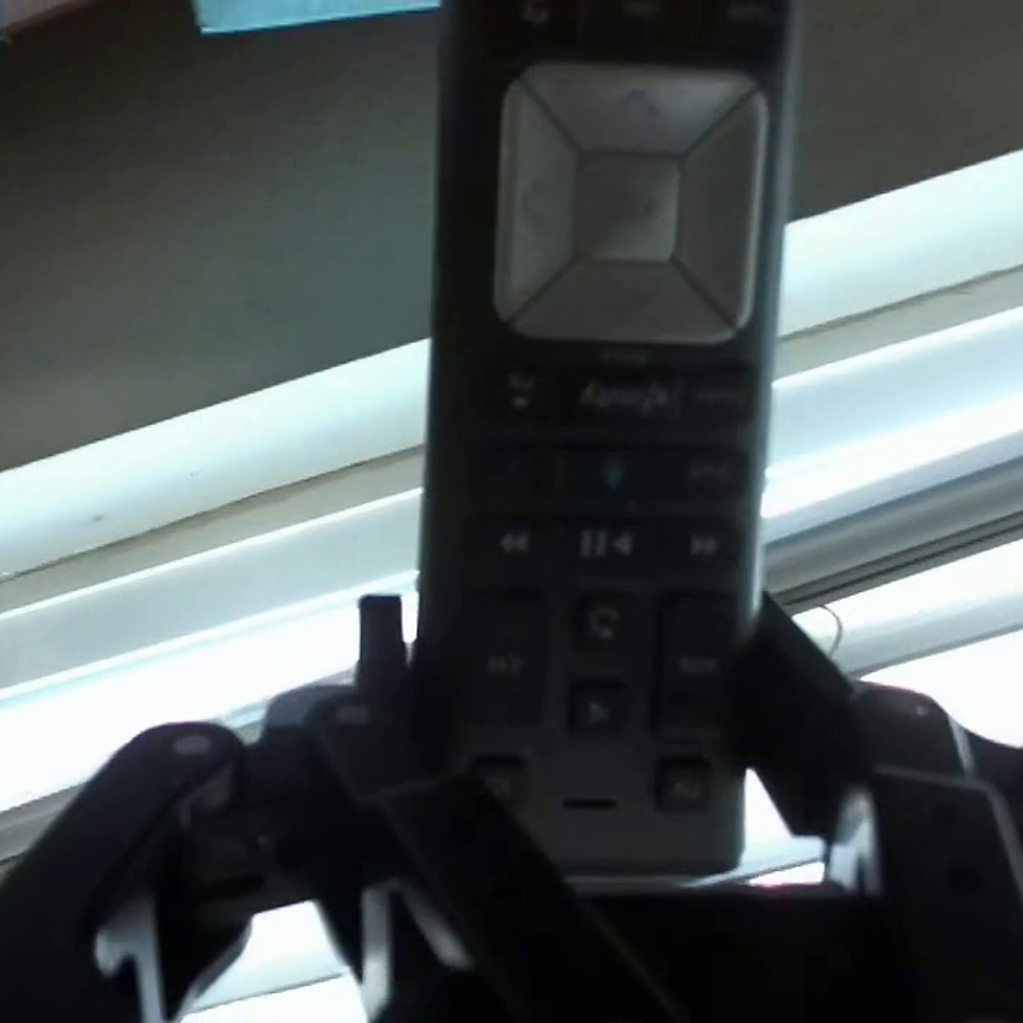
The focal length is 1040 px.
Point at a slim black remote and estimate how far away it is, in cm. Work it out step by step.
Location: (615, 97)
Endpoints: (428, 427), (764, 442)
Size in pixels = √((764 - 428)² + (442 - 427)²) = 336 px
Real size ≈ 4.4 cm
Depth = focal length × real size / size in pixels = 1040 × 4.4 / 336 = 13.6 cm
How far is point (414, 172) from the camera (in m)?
0.388
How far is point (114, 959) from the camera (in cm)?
8.8
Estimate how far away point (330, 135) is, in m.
0.403
